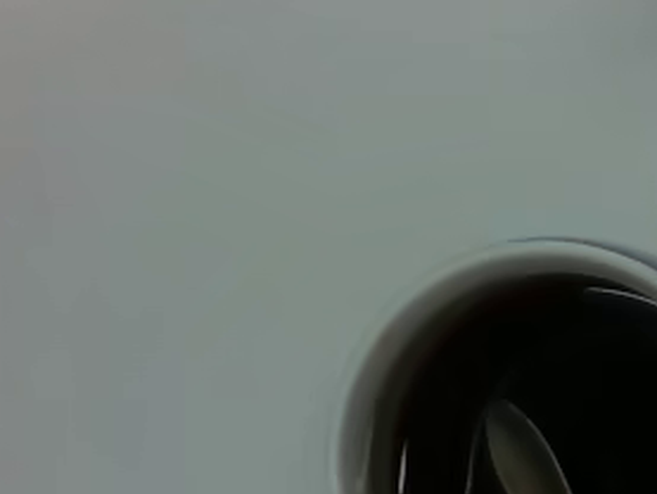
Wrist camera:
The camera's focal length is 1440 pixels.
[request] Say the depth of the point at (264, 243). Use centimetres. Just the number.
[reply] 37.5
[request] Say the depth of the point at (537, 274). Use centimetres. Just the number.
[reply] 30.6
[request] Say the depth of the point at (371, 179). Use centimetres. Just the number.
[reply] 36.9
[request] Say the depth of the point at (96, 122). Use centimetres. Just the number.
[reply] 39.5
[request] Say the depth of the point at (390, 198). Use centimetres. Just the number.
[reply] 36.7
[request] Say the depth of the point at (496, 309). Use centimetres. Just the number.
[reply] 31.7
